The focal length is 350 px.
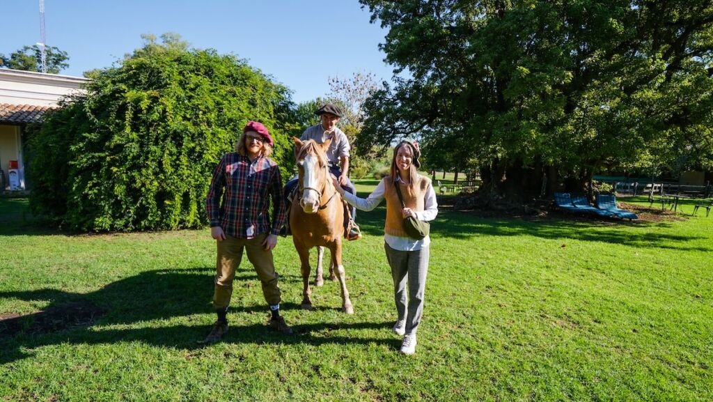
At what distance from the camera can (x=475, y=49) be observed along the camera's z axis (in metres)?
13.2

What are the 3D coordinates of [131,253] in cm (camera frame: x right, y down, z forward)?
(-493, 116, 770)

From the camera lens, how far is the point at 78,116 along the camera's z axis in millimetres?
9570

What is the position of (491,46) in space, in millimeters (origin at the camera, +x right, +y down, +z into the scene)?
(5122, -5877, 13367)

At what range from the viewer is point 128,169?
9.01 meters

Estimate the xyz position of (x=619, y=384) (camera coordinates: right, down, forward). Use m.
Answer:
(2.64, 1.84, 3.53)

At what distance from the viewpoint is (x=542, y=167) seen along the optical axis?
63.3 ft

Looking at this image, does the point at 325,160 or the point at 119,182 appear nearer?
the point at 325,160

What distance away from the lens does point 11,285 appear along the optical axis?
559cm

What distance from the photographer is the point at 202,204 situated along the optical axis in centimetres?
1002

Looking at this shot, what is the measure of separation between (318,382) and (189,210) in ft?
26.0

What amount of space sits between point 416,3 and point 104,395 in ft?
58.0

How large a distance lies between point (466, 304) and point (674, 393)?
2480 millimetres

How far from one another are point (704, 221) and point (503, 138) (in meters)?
9.61

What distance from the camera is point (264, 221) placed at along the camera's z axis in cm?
409

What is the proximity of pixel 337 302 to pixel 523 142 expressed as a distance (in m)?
10.0

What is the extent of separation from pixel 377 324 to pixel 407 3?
15.9 metres

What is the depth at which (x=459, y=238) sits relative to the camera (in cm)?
1041

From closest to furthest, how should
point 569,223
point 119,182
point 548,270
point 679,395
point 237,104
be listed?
point 679,395 < point 548,270 < point 119,182 < point 237,104 < point 569,223

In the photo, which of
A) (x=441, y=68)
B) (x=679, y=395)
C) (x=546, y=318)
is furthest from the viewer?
(x=441, y=68)

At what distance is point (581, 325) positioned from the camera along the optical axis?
190 inches

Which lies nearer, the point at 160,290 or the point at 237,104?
the point at 160,290
